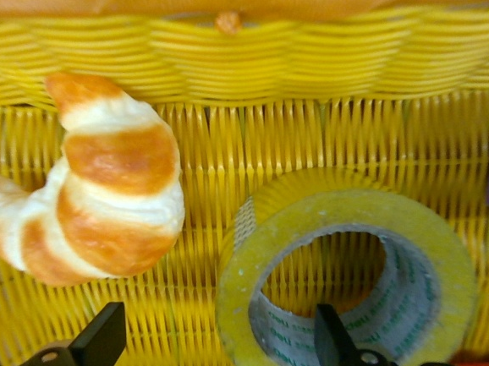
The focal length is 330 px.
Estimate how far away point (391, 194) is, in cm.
12.5
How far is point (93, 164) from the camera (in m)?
0.126
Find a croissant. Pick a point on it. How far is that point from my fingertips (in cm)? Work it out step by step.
Where the fingertips would meet: pixel (219, 323), depth ≈ 16.4 cm
Croissant: pixel (94, 196), depth ≈ 12.7 cm
Forward = object depth - fingertip depth = 12.7 - 16.4 = -3.7 cm
Right of the fingertips ≈ -4.7 cm
Down from the fingertips ≈ -6.3 cm
Total distance = √(forward² + right² + down²) = √((-3.7)² + (-4.7)² + (-6.3)²) = 8.7 cm
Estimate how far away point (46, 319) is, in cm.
19.7
